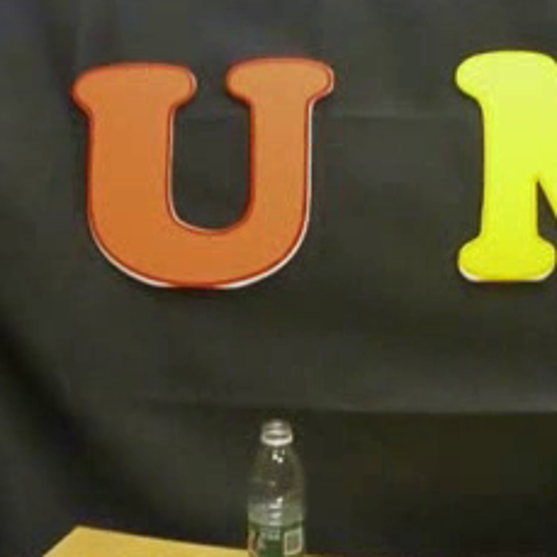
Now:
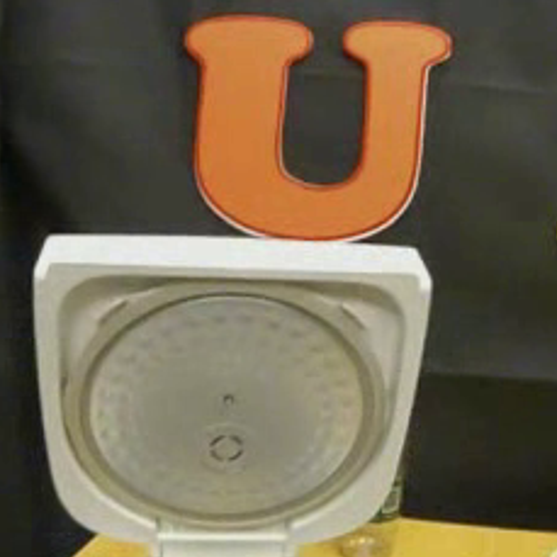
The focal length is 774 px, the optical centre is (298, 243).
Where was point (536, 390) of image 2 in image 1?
[446, 423]
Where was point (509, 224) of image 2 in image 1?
[407, 256]
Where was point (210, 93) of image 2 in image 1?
[99, 144]
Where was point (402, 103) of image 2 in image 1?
[289, 140]
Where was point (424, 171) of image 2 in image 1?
[316, 207]
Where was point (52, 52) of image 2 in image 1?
out of view
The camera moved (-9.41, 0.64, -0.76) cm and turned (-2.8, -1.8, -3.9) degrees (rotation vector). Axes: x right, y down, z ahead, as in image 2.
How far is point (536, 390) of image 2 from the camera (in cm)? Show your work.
Same point in image 1: (446, 423)
Lens distortion: too large to triangulate
Estimated depth ~ 83.4 cm
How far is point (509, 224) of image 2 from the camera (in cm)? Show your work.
Same point in image 1: (407, 256)
Lens distortion: too large to triangulate
Estimated depth ~ 83.8 cm
